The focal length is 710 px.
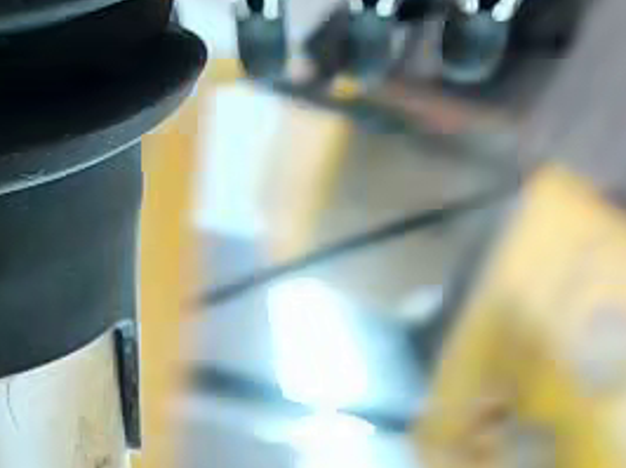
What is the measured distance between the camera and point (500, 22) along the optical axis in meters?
0.160

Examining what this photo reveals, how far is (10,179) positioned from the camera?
0.183ft

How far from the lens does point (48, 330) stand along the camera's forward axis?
6.9cm

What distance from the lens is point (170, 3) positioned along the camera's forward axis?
0.224ft

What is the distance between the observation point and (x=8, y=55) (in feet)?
0.180

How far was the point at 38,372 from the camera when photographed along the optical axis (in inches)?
2.80
